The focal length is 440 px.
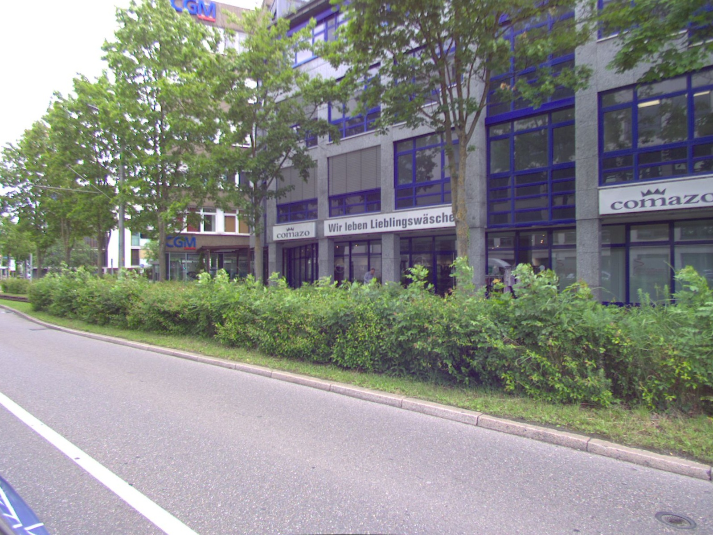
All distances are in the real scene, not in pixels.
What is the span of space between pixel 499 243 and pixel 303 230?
31.5 ft

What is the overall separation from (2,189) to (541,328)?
144 feet

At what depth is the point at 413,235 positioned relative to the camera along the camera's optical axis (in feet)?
64.6

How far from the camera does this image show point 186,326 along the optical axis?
399 inches

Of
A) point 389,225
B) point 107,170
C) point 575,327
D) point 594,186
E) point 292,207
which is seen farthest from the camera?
point 107,170

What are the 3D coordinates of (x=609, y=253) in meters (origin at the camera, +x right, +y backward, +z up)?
(8.98, -15.89, 0.49)

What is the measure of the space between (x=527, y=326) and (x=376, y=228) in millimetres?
13583

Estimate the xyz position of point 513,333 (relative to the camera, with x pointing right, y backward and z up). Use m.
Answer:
(1.78, -5.08, -0.73)

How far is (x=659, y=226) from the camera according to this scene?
1491 centimetres

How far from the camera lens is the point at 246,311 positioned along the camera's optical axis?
862 centimetres

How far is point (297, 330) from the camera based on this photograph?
745 centimetres

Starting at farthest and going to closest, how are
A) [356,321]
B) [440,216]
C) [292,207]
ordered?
[292,207] > [440,216] > [356,321]

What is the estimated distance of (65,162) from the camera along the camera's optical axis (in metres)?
27.5

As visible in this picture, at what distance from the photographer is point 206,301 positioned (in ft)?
30.2

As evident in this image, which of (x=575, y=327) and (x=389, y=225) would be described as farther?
(x=389, y=225)

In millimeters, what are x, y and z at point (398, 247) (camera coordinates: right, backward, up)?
(1729, -18364, 807)

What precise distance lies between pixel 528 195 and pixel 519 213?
2.26 ft

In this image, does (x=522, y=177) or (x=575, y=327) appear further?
(x=522, y=177)

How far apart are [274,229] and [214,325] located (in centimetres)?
1396

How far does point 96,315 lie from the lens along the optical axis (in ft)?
40.9

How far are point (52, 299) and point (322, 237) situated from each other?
10.8 m

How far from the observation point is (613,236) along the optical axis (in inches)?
621

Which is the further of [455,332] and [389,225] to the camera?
[389,225]
